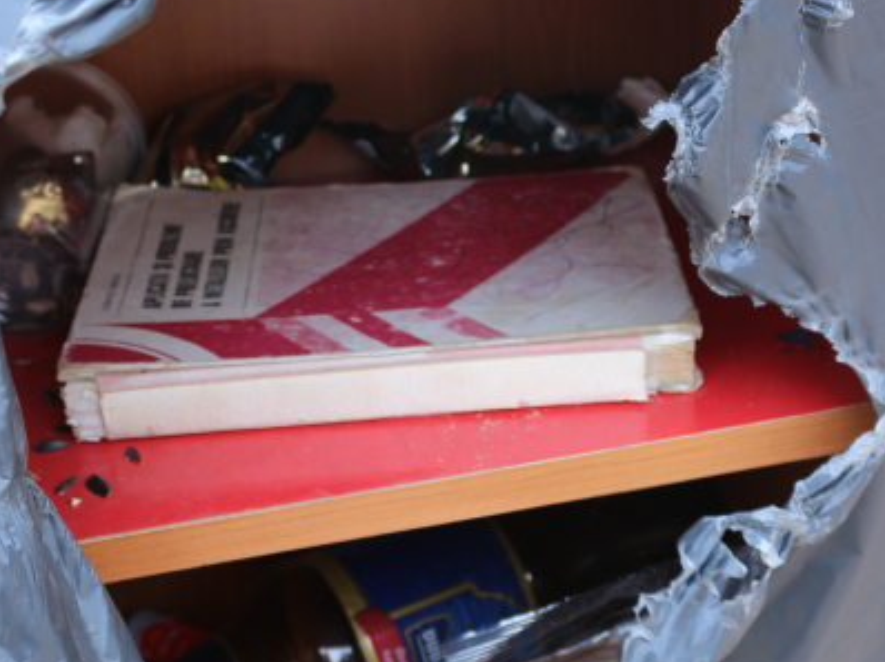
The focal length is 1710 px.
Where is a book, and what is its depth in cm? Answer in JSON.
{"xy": [374, 303], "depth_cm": 51.2}
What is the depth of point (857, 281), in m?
0.46
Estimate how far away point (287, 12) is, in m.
0.64
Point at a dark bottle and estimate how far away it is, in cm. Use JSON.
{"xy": [405, 614], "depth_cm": 60.5}
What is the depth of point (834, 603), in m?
0.52
